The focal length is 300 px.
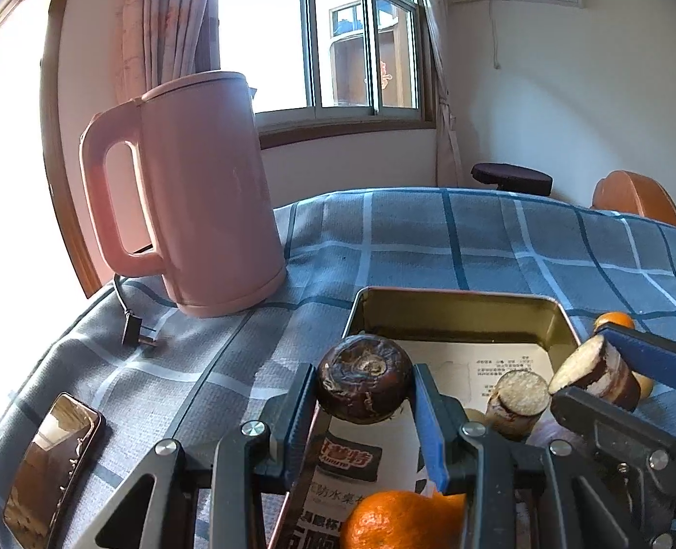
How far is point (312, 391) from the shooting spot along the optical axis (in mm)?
104

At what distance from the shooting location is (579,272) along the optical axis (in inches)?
10.75

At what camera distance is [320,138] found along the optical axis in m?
1.297

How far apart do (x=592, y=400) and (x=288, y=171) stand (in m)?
1.284

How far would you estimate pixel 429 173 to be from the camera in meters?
2.222

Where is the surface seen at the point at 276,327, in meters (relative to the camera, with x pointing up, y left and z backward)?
(-0.045, 0.053, -0.251)

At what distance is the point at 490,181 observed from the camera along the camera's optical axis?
70.97 inches

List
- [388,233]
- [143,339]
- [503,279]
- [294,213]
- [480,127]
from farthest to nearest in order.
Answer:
[480,127] → [294,213] → [388,233] → [503,279] → [143,339]

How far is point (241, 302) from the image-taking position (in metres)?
0.279

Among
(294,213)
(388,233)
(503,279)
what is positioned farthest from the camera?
(294,213)

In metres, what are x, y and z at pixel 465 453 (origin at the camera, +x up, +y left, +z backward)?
(-0.049, -0.034, -0.065)

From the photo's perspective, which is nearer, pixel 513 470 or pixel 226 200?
pixel 513 470

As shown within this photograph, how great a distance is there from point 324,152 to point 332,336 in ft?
4.186

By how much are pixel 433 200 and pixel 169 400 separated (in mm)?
364

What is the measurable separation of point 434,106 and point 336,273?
2314 millimetres

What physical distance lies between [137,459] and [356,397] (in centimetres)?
16.3

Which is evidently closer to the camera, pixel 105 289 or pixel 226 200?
pixel 226 200

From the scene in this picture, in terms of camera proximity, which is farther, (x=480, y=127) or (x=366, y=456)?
(x=480, y=127)

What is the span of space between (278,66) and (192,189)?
123.6 cm

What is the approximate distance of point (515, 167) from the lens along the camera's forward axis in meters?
1.934

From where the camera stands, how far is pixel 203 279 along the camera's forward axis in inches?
10.38

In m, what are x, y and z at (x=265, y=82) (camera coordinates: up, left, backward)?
(0.840, 0.327, -1.085)

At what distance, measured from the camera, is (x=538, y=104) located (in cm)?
169.8
